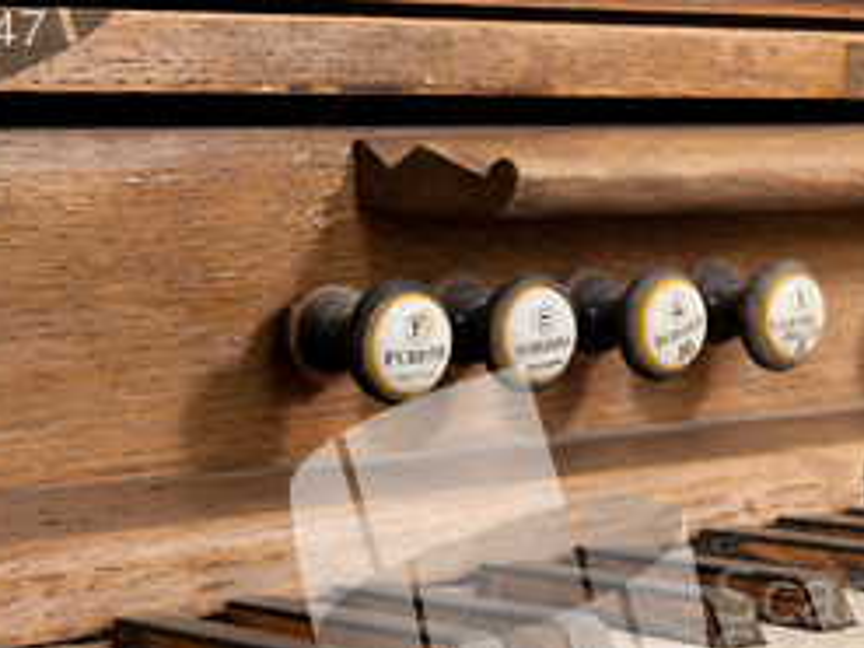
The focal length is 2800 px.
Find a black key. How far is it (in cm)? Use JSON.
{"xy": [631, 600], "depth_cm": 73.9}
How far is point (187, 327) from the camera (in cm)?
77.9
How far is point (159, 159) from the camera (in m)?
0.768
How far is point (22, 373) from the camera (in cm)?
74.9
